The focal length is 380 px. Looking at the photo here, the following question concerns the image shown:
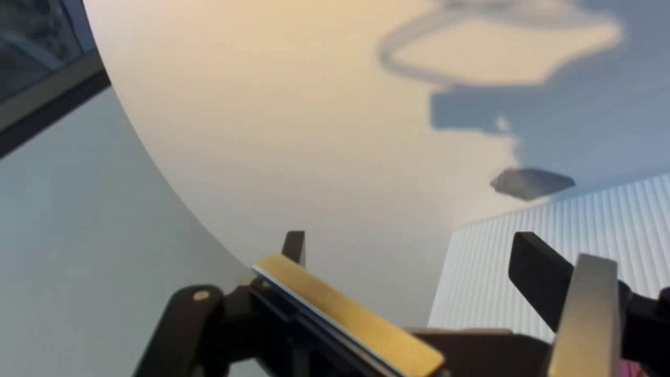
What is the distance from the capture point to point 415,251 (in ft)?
1.675

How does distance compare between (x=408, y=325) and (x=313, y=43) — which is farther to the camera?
(x=408, y=325)

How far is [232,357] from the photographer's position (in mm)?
109

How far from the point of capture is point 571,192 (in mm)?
364

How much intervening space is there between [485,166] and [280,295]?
12.78 inches

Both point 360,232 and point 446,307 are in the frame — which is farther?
point 360,232

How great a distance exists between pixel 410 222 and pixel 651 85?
0.268m

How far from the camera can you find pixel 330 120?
1.365 feet

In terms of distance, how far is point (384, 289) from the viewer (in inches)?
23.75

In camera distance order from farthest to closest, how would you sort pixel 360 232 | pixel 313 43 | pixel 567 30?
pixel 360 232, pixel 313 43, pixel 567 30

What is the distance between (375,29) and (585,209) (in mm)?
248

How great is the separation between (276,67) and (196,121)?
164 millimetres

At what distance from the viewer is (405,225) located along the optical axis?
485 mm

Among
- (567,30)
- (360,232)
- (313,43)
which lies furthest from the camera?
(360,232)

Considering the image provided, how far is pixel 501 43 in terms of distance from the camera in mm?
299

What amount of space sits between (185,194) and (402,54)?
1.479 feet

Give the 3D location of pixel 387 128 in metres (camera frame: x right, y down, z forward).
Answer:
(0.052, -0.063, 0.394)

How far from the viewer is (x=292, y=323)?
97 millimetres

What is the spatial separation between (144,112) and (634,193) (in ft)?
1.858

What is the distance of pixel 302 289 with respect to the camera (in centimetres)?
10.0

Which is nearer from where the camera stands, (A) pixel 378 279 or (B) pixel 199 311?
(B) pixel 199 311

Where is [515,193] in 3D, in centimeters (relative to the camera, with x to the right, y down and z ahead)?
(18.1, 0.4, 39.0)

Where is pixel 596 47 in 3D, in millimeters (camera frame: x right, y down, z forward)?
(187, -103, 277)
